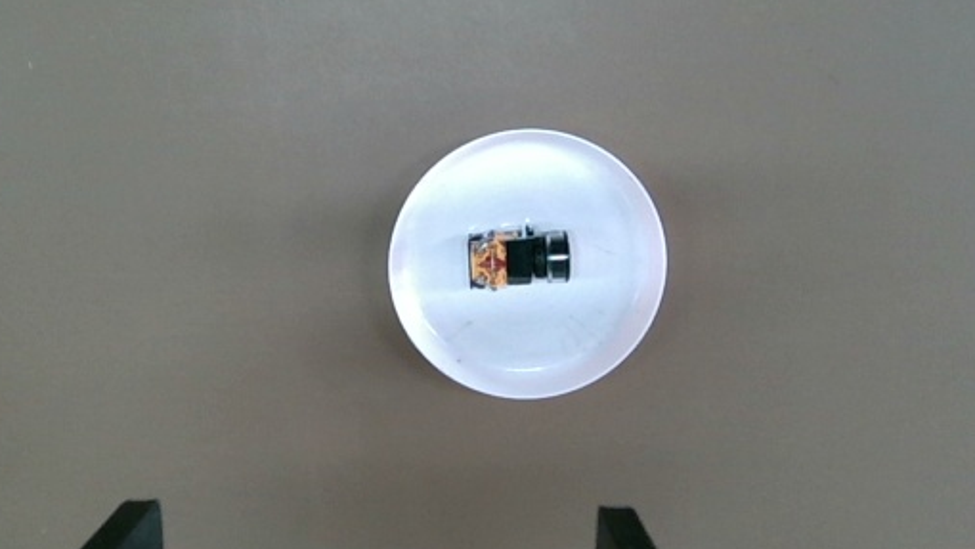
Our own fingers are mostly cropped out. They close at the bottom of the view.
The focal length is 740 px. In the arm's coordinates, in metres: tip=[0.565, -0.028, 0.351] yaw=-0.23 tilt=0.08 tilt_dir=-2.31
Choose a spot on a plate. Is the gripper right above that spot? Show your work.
Plate: pixel (530, 351)
Going straight down, the gripper lands at: (433, 248)
Offset right in the image ≈ 0.067 m
Offset up in the image ≈ -0.074 m
Image right, in the arm's axes = (cos(yaw), sin(yaw)) = (cos(-0.23), sin(-0.23)) = (0.974, -0.228)
Image up, in the arm's axes = (-sin(yaw), cos(yaw)) = (0.228, 0.974)
Move = offset right × image right + offset up × image up = 0.067 × (0.974, -0.228) + (-0.074) × (0.228, 0.974) = (0.048, -0.087) m
Target = tip + move = (0.565, -0.028) + (0.048, -0.087) = (0.613, -0.115) m
Length of the move = √(0.048² + (-0.087)²) = 0.099 m
Lined up (within 0.02 m)? 0.099 ≥ 0.02, so no
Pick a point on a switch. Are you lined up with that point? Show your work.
Switch: pixel (515, 259)
Going straight down, the gripper lands at: (433, 248)
Offset right in the image ≈ 0.053 m
Offset up in the image ≈ -0.003 m
Image right, in the arm's axes = (cos(yaw), sin(yaw)) = (cos(-0.23), sin(-0.23)) = (0.974, -0.228)
Image up, in the arm's axes = (-sin(yaw), cos(yaw)) = (0.228, 0.974)
Move = offset right × image right + offset up × image up = 0.053 × (0.974, -0.228) + (-0.003) × (0.228, 0.974) = (0.051, -0.015) m
Target = tip + move = (0.565, -0.028) + (0.051, -0.015) = (0.616, -0.043) m
Length of the move = √(0.051² + (-0.015)²) = 0.053 m
Lined up (within 0.02 m)? 0.053 ≥ 0.02, so no
